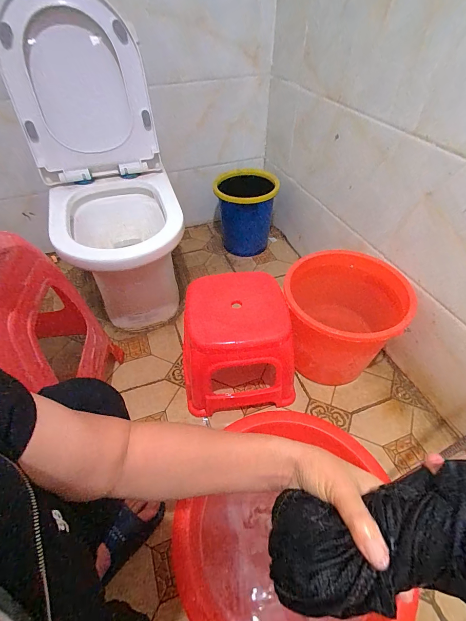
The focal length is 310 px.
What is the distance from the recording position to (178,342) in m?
1.011

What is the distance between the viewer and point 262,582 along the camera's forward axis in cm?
54.9

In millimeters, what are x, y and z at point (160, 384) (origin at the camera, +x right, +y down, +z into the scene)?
(-216, 221, 910)

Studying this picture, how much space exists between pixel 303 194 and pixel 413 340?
2.178ft

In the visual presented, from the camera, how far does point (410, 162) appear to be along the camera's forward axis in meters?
0.743

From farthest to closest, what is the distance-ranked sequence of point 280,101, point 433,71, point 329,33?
point 280,101
point 329,33
point 433,71

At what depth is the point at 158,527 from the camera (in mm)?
668

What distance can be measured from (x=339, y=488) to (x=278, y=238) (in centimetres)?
120.6

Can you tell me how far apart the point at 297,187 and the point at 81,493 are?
1168 mm

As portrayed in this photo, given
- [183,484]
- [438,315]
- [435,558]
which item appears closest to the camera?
[435,558]

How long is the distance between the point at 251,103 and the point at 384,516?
54.06 inches

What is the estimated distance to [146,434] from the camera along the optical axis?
0.367 metres

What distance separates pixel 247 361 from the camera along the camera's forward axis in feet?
2.364

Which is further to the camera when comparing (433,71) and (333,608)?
(433,71)

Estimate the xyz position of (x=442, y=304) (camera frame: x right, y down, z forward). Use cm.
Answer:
(51.3, -1.4, 75.4)

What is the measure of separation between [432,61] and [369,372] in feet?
2.480

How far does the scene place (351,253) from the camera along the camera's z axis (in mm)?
876

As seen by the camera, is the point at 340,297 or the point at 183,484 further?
the point at 340,297

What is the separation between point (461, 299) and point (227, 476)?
68.0 cm

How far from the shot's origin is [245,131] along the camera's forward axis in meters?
1.298

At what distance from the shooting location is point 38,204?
1080 mm

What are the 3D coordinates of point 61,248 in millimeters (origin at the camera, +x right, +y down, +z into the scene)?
(-403, -145, 729)
